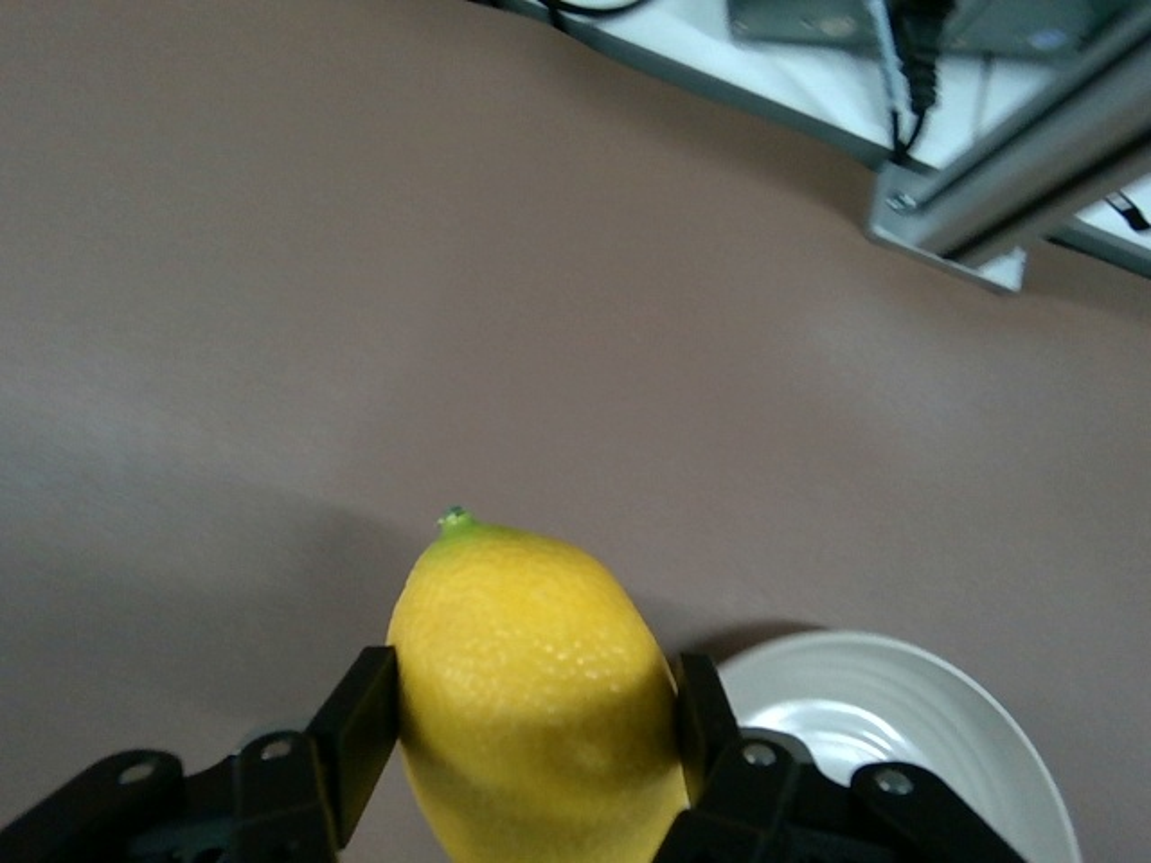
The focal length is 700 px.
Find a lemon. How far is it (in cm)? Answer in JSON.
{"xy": [542, 759], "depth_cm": 12.7}
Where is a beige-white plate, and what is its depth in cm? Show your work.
Position in the image: (865, 696)
Edge pixels: (738, 656), (1057, 789)
Size in the image = √((1057 − 738)² + (789 − 656)²) = 346 px
Real size ≈ 13.8 cm
Distance from the camera = focal length × real size / size in the image = 700 × 13.8 / 346 = 27.9 cm
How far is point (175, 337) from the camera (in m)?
0.27
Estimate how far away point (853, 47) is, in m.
0.35
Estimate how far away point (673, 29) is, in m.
0.33
